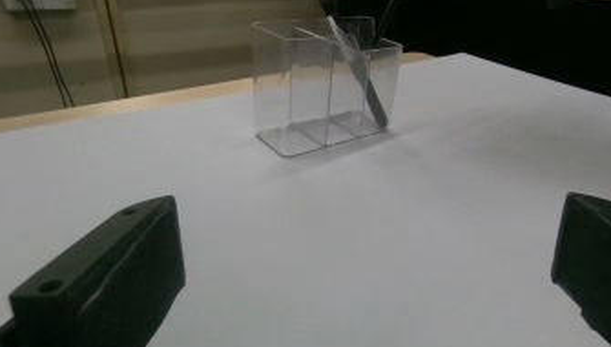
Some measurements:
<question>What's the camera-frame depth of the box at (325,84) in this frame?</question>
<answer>13.0 in.</answer>
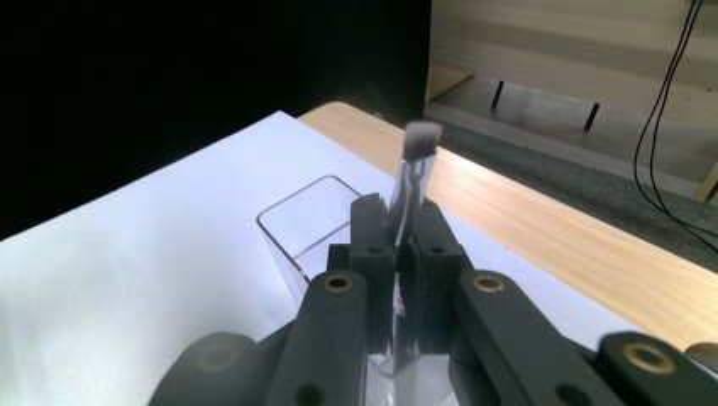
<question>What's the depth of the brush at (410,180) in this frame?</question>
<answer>3.0 in.</answer>
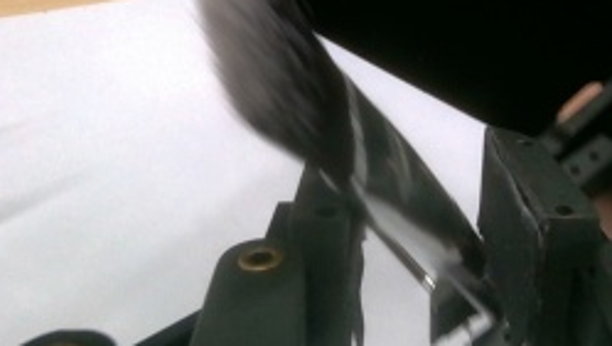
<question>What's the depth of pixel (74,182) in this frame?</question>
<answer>11.7 in.</answer>
